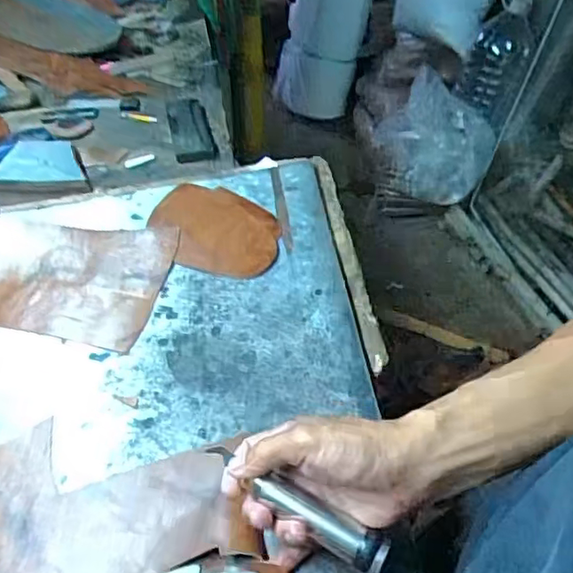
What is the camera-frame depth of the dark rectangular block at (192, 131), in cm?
84.7
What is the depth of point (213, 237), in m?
0.660
